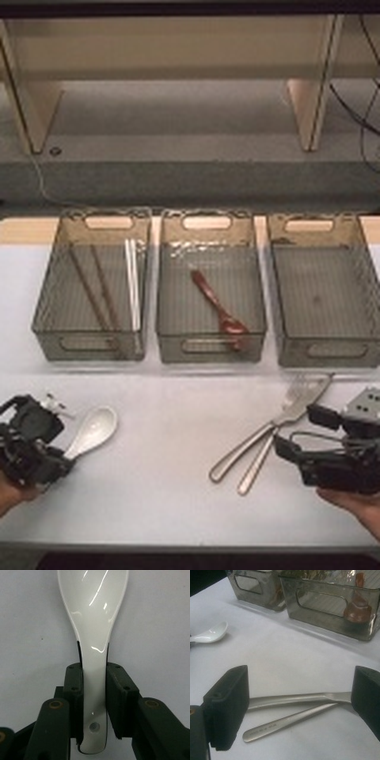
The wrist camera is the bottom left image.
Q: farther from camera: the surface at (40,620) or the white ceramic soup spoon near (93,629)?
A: Looks like the surface at (40,620).
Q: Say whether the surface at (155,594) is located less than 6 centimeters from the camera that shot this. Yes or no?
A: no
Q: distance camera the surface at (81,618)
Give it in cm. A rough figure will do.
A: Around 9 centimeters.
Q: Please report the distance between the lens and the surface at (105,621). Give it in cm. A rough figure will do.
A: Approximately 9 centimeters.
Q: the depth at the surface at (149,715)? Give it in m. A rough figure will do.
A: Its depth is about 0.06 meters.
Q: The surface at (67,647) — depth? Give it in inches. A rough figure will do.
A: Roughly 4 inches from the viewpoint.
